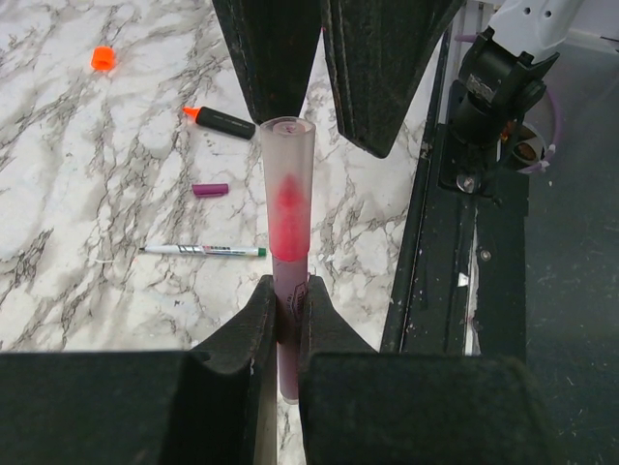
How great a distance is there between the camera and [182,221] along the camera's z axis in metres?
0.431

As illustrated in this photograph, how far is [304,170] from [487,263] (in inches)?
15.48

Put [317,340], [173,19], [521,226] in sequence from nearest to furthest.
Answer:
[317,340], [521,226], [173,19]

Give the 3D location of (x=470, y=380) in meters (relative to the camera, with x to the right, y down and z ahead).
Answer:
(0.013, 0.012, 0.032)

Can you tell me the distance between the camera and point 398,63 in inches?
3.09

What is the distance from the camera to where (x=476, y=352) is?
0.382 metres

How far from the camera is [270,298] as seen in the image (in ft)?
0.381

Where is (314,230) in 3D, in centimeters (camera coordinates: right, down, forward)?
(0.2, -0.8, 43.8)

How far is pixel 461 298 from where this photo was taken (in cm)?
41.0

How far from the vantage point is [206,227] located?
1.409ft

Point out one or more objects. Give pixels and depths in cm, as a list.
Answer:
- orange cap [102, 58]: 52.7 cm
- pale pink cap [286, 165]: 9.5 cm
- white-grey pen [203, 249]: 40.9 cm
- magenta cap [210, 191]: 44.3 cm
- black marker [221, 119]: 48.6 cm
- dull pink pen [288, 276]: 11.6 cm

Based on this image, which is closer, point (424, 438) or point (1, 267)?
point (424, 438)

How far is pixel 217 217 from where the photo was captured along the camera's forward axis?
1.432 feet

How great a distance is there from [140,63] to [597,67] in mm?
712

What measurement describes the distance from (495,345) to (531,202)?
19.7 centimetres

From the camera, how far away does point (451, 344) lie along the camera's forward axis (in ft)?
1.267

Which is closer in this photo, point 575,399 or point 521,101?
point 575,399

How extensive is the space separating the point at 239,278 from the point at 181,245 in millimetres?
73
